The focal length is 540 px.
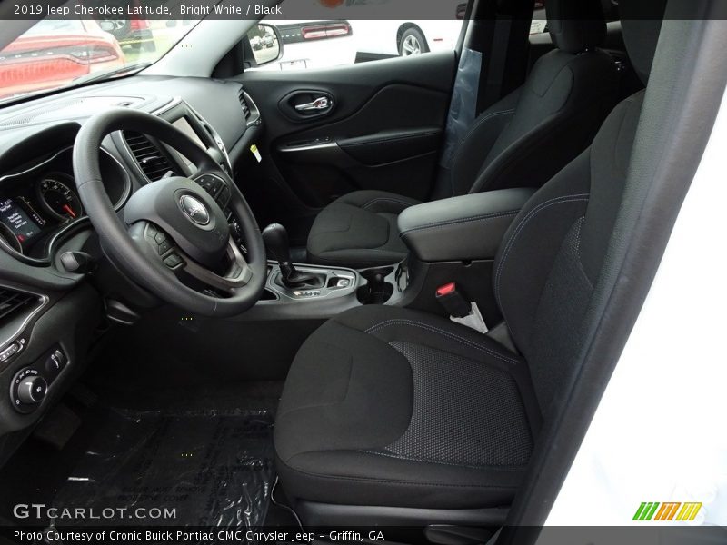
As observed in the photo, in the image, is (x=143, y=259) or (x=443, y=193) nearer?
(x=143, y=259)

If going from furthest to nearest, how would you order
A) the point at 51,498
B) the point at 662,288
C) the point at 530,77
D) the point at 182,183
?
1. the point at 530,77
2. the point at 51,498
3. the point at 182,183
4. the point at 662,288

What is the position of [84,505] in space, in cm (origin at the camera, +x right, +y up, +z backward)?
(-72, -61, -140)

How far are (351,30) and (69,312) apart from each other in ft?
5.65

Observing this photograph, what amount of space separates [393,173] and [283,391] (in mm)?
1408

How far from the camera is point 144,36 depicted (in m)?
1.94

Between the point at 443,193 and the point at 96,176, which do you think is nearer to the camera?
the point at 96,176

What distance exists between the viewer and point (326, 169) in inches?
88.4

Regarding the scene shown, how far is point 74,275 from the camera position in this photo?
102 centimetres

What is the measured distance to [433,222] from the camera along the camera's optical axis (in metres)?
1.24

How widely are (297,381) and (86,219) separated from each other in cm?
56

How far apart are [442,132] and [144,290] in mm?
1472

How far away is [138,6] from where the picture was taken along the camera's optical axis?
1.82 m

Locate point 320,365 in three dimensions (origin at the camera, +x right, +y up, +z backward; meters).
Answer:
(-0.09, -0.18, -1.07)

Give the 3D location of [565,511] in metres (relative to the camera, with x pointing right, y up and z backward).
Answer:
(0.25, -0.30, -0.67)

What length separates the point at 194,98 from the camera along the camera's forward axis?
1.76 metres

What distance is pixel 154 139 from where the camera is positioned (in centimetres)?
132

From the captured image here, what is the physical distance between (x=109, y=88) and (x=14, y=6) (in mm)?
845

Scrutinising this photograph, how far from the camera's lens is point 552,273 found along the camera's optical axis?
0.99 m

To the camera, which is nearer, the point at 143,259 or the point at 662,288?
the point at 662,288

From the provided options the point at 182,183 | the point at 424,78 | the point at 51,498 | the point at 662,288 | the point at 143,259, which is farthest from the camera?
the point at 424,78

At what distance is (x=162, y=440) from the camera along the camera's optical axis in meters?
1.55

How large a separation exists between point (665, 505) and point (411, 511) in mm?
399
